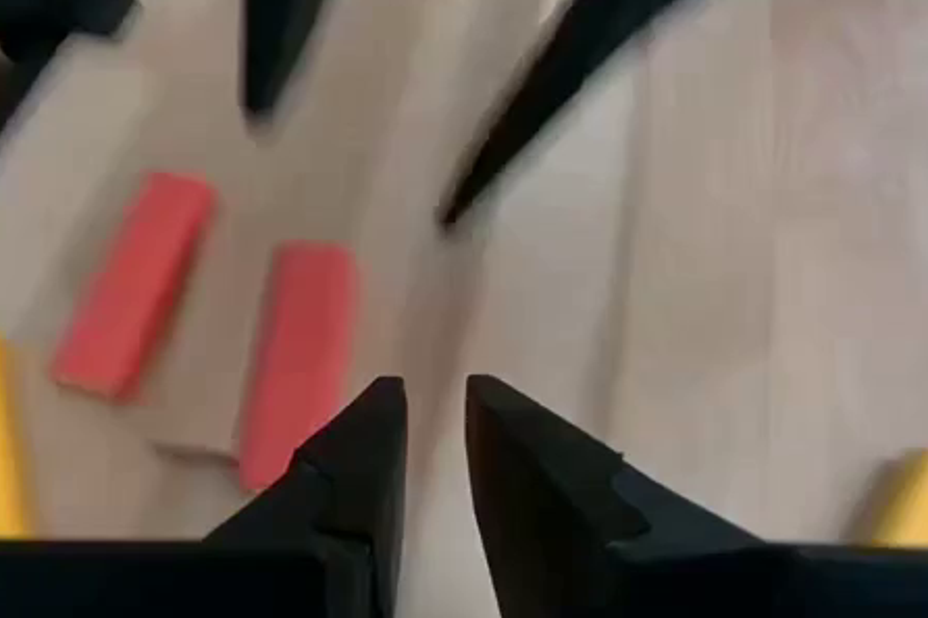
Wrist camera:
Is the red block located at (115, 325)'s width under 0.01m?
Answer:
no
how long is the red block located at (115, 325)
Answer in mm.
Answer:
approximately 75mm
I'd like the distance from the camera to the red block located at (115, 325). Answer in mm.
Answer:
approximately 199mm
